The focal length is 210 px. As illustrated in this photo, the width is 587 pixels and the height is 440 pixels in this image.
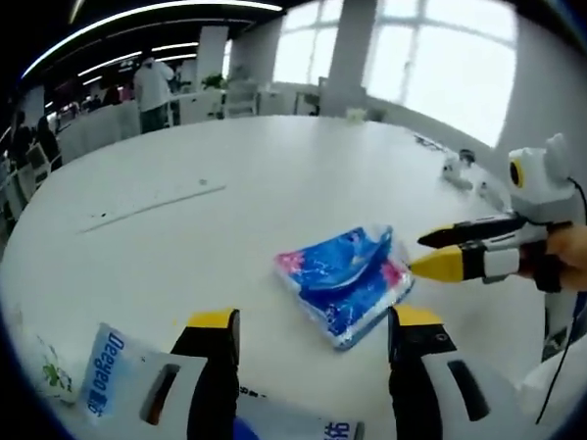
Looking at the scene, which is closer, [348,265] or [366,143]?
[348,265]

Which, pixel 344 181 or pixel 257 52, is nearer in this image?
pixel 344 181

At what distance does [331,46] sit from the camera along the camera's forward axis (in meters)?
2.231

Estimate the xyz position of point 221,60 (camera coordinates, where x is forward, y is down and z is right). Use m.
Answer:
(3.782, -3.912, -1.834)

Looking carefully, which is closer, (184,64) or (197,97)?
(197,97)

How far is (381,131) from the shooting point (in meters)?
0.964

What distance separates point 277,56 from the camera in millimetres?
3226

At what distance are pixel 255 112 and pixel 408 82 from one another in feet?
6.988

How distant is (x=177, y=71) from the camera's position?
3404 mm

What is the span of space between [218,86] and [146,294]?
11.437ft

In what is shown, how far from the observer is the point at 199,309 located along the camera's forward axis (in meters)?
0.164

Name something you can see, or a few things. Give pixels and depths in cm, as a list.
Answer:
- blue tissue pack (347, 279): 17.7 cm

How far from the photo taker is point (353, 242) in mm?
243

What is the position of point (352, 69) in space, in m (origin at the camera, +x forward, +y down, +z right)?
(2.143, -2.003, 0.740)

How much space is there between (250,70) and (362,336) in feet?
18.160

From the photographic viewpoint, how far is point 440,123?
1.567 meters

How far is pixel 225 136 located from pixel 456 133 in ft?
6.916

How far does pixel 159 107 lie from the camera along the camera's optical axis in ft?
5.879
